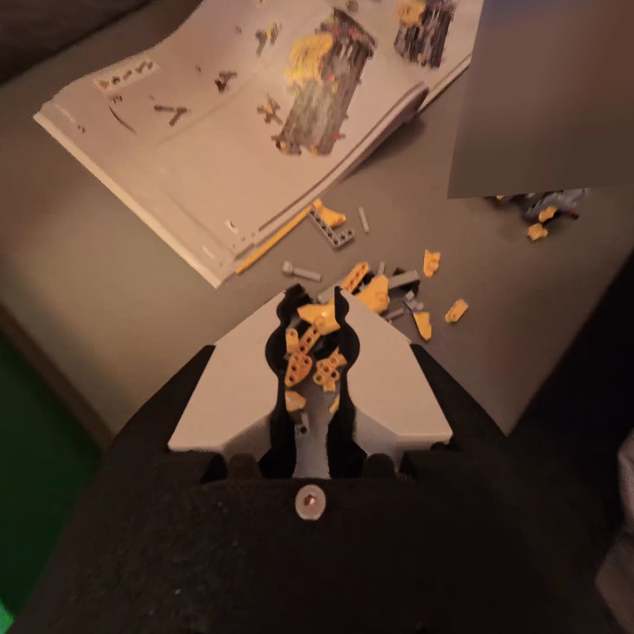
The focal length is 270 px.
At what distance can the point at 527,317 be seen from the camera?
0.248 metres

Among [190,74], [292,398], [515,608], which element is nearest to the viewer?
[515,608]

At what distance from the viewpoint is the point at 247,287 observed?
8.07 inches

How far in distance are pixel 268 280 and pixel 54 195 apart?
0.537 feet

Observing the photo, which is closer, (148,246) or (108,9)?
(148,246)

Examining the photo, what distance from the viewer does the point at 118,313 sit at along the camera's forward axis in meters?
0.184

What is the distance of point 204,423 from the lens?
0.068m

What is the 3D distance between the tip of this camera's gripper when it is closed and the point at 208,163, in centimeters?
15.8

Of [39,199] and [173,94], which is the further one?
[173,94]

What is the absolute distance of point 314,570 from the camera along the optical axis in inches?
1.65

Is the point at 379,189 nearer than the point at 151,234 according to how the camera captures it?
No

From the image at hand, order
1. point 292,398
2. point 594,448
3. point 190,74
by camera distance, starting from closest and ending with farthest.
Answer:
point 292,398, point 594,448, point 190,74

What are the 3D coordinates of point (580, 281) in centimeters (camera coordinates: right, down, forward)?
(26.8, -3.6, 27.1)

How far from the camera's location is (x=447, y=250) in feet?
0.815

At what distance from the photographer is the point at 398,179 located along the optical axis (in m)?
0.256

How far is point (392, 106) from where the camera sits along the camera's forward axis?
9.15 inches

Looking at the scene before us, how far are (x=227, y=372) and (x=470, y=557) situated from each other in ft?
0.229

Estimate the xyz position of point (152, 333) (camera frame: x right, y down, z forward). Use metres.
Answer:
(-0.114, 0.011, 0.185)

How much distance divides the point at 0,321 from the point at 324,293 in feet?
0.696

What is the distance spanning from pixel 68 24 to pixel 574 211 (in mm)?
497

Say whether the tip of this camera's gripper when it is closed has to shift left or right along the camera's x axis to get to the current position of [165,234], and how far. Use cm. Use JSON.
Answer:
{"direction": "left", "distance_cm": 11.4}

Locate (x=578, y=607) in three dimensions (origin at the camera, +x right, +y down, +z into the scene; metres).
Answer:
(0.040, 0.045, 0.041)

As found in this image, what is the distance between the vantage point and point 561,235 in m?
0.280

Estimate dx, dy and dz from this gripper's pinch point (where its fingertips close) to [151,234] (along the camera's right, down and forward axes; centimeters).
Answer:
(-12.4, -4.7, 4.6)

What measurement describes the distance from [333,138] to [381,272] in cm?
12.9

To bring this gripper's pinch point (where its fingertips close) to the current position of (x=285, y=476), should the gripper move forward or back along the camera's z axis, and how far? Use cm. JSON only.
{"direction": "forward", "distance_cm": 2.8}
